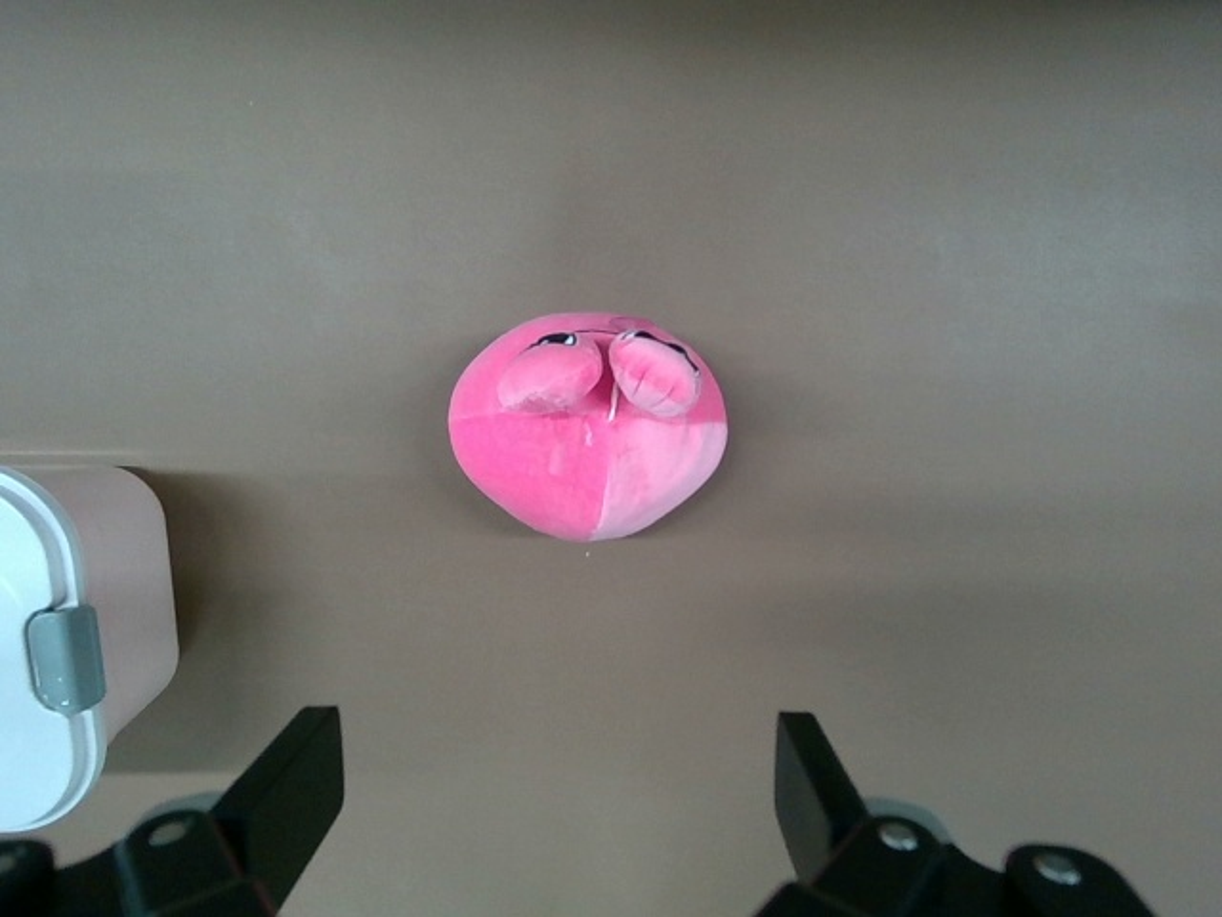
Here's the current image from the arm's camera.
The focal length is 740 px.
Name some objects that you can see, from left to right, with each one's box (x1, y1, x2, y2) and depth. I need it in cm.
white plastic container: [0, 466, 178, 833]; 45.1 cm
pink plush toy: [449, 313, 727, 541]; 43.6 cm

